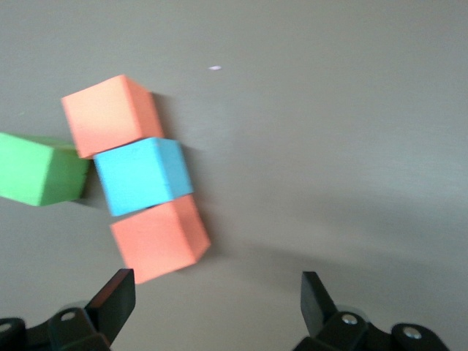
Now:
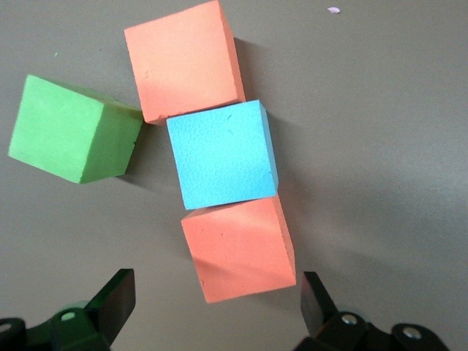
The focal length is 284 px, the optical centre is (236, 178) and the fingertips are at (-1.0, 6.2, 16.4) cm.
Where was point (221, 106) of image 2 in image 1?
[131, 142]
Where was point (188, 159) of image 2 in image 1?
[112, 181]
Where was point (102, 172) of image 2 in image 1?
[57, 197]
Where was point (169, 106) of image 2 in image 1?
[96, 146]
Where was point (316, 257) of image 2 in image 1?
[225, 244]
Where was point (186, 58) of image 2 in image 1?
[105, 113]
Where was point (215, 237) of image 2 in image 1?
[134, 234]
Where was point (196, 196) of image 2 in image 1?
[120, 206]
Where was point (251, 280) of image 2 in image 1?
[162, 262]
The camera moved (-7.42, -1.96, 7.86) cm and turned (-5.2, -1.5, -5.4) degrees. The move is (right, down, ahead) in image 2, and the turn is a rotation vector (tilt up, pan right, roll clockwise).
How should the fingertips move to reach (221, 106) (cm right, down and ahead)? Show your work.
Match in image 1: (131, 142)
Lens distortion: small
Without the rotation = (131, 142) rotated by (5.2, 1.5, 5.4) degrees = (143, 106)
Parallax in x = 143 − 221 = -78 px
Pixels from centre = 143 − 236 = -93 px
Depth = (focal length × move right − pixels from centre × move ahead) / parallax = (284 × (-7.42) − (-93) × 7.86) / (-78) = (-2107.28 − (-730.98)) / (-78) = -1376.3 / (-78) = 17.6 cm
Right of the camera = (x − centre x) × depth / focal length = (221 − 236) × 17.6 / 284 = -0.9 cm
Down from the camera = (y − centre y) × depth / focal length = (106 − 178) × 17.6 / 284 = -4.5 cm
From the fingertips = (right, down, depth) − fingertips = (-0.9, -4.5, 17.6) − (-1.0, 6.2, 16.4) = (0.1, -10.7, 1.2) cm
Between the fingers? no
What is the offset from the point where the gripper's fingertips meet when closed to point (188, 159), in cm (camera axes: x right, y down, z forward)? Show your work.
Match in image 1: (112, 181)
Lens distortion: small
Without the rotation = (112, 181) rotated by (5.2, 1.5, 5.4) degrees = (122, 144)
Parallax in x = 122 − 188 = -66 px
Pixels from centre = 122 − 236 = -114 px
Depth = (focal length × move right − pixels from centre × move ahead) / parallax = (284 × (-7.42) − (-114) × 7.86) / (-66) = (-2107.28 − (-896.04)) / (-66) = -1211.24 / (-66) = 18.4 cm
Right of the camera = (x − centre x) × depth / focal length = (188 − 236) × 18.4 / 284 = -3.1 cm
Down from the camera = (y − centre y) × depth / focal length = (159 − 178) × 18.4 / 284 = -1.2 cm
From the fingertips = (right, down, depth) − fingertips = (-3.1, -1.2, 18.4) − (-1.0, 6.2, 16.4) = (-2.1, -7.4, 2.0) cm
Between the fingers? no
